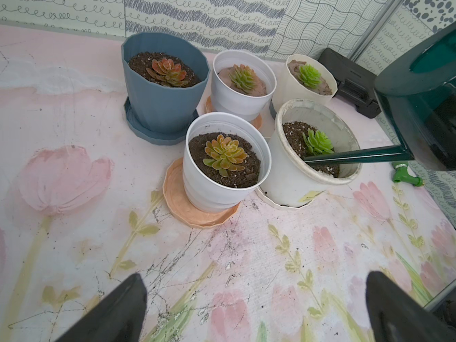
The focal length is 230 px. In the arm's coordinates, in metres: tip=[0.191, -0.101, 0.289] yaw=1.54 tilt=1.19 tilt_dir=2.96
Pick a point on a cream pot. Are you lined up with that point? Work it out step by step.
Cream pot: pixel (290, 182)
Where the gripper would land, going straight down: (181, 336)
Gap right in the picture: about 0.128 m
Gap up in the picture: about 0.190 m
Picture right, in the arm's axes = (cos(yaw), sin(yaw)) = (cos(1.54), sin(1.54)) = (0.031, 1.000)
Picture up, in the arm's axes = (-sin(yaw), cos(yaw)) = (-1.000, 0.031)
Move = gap right * picture right + gap up * picture up = 0.128 * (0.031, 1.000) + 0.190 * (-1.000, 0.031) = (-0.186, 0.134) m
Target = tip + move = (0.191, -0.101) + (-0.186, 0.134) = (0.005, 0.033) m
Length of the move = sqrt((-0.186)^2 + 0.134^2) = 0.229 m
Lined up (within 0.02 m)? 0.229 >= 0.02, so no
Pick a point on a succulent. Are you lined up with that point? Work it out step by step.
Succulent: pixel (317, 140)
Where the gripper would land, going straight down: (181, 336)
Gap right in the picture: about 0.170 m
Gap up in the picture: about 0.259 m
Picture right, in the arm's axes = (cos(yaw), sin(yaw)) = (cos(1.54), sin(1.54)) = (0.031, 1.000)
Picture up, in the arm's axes = (-sin(yaw), cos(yaw)) = (-1.000, 0.031)
Move = gap right * picture right + gap up * picture up = 0.170 * (0.031, 1.000) + 0.259 * (-1.000, 0.031) = (-0.254, 0.178) m
Target = tip + move = (0.191, -0.101) + (-0.254, 0.178) = (-0.063, 0.077) m
Length of the move = sqrt((-0.254)^2 + 0.178^2) = 0.310 m
Lined up (within 0.02 m)? 0.310 >= 0.02, so no
